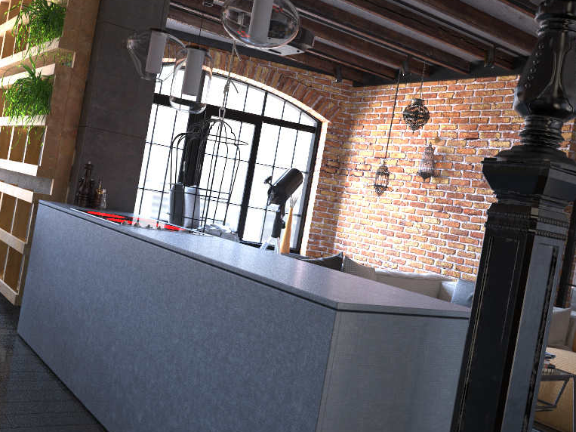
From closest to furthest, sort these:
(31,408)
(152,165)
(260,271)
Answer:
(260,271) < (31,408) < (152,165)

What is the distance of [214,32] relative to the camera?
6.55 meters

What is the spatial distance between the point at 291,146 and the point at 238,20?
42.7 meters

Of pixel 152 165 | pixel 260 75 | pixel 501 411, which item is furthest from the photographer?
pixel 152 165

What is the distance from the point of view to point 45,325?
3682mm

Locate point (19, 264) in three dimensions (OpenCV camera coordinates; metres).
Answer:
(-1.87, 0.34, 4.68)

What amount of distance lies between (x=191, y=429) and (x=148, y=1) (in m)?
3.07

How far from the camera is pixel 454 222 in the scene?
6.36m

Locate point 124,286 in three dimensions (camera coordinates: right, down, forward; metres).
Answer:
(-0.70, 0.30, 2.86)

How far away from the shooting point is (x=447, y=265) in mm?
6364

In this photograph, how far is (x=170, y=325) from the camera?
8.06 feet

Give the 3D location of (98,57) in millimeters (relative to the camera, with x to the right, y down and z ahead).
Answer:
(-1198, -1005, 4241)

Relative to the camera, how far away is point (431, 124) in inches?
267

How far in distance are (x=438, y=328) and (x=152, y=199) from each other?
43.7m

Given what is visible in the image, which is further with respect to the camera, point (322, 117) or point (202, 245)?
point (322, 117)

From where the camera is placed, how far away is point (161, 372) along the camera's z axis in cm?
247

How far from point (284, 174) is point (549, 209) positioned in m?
5.35

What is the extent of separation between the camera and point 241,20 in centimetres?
289

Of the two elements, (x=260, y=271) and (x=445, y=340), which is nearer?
(x=445, y=340)

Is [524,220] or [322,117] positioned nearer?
[524,220]

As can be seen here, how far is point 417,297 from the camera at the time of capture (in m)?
2.17

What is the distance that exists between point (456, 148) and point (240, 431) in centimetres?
498

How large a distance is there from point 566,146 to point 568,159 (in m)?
4.23
